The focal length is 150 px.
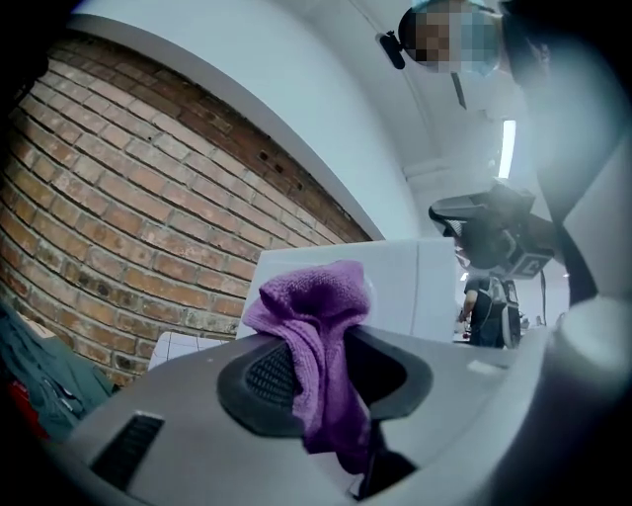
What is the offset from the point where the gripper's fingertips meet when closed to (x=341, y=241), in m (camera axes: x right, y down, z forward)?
(0.115, -0.110, 0.717)

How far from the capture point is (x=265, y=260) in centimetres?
27.7

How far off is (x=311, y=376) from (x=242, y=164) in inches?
22.80

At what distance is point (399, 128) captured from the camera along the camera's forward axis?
1459 millimetres

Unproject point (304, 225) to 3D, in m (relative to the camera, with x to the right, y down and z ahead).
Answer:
(-0.062, -0.112, 0.634)

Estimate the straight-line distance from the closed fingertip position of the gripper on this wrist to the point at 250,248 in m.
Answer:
0.420

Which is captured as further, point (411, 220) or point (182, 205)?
point (411, 220)

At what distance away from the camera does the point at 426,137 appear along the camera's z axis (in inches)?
55.72

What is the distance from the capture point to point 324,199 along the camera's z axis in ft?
2.427

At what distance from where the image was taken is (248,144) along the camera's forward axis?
17.51 inches

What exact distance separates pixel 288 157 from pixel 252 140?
0.557 feet

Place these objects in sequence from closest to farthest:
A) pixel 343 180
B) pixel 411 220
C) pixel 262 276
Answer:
pixel 262 276 < pixel 343 180 < pixel 411 220

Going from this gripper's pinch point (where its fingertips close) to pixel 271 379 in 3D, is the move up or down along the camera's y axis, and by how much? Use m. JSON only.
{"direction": "down", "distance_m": 0.018}

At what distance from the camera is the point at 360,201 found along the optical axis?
732mm

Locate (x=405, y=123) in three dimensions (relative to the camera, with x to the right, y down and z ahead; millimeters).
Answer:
(1072, -1605, 1363)

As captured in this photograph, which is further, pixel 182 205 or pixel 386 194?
pixel 386 194

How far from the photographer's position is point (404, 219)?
4.953 ft

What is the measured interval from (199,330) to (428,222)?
3825 millimetres

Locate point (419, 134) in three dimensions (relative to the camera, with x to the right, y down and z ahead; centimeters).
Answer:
(129.1, -151.1, 142.2)

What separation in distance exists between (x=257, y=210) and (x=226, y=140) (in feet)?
0.889

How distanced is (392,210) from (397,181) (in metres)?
0.557

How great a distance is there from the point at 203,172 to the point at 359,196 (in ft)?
2.206

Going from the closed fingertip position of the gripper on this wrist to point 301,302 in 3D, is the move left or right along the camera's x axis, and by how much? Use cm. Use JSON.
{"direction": "left", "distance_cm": 2.0}

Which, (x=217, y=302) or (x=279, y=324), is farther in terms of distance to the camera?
(x=217, y=302)

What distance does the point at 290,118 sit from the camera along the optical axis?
0.414 meters

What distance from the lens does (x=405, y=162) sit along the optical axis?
1749 millimetres

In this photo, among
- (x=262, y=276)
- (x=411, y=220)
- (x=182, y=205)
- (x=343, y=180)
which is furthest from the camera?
(x=411, y=220)
